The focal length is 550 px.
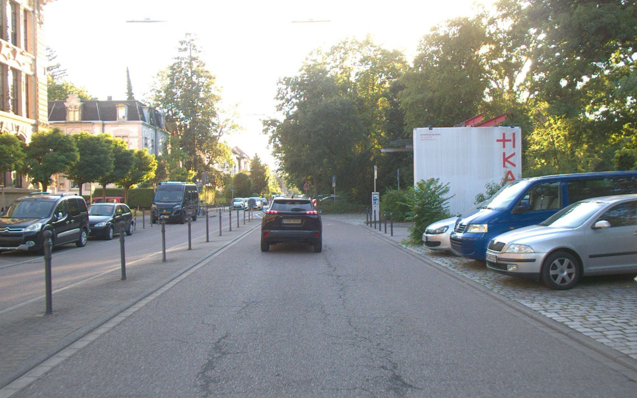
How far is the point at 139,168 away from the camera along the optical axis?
157 ft

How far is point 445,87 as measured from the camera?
30.4 m

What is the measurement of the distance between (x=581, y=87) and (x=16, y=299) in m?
25.0

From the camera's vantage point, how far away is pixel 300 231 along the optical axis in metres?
15.0

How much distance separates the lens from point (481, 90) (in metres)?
32.6

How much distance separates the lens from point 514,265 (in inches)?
375

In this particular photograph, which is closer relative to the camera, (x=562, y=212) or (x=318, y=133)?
(x=562, y=212)

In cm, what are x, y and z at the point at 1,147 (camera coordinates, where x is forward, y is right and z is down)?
(2729, -1554, -241)

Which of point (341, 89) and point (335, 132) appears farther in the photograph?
point (341, 89)

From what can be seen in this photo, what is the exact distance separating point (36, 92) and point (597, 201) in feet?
138

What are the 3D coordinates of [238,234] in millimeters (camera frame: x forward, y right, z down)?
(22019, -3173, 1349)

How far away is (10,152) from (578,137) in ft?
95.1

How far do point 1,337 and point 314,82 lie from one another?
4607cm

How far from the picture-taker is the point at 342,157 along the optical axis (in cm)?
5057

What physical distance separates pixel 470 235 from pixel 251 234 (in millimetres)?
12138

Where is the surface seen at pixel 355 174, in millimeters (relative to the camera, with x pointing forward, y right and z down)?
(49639, 3304, -2138)

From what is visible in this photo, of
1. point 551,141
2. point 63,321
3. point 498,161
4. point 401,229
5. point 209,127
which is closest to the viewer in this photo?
point 63,321

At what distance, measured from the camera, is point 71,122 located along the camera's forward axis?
67.6 m

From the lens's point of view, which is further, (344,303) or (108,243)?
(108,243)

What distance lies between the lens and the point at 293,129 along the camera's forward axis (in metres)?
49.6

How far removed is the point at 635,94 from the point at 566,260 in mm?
5829

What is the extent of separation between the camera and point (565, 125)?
29373 millimetres

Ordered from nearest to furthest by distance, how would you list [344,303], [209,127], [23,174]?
[344,303] → [23,174] → [209,127]
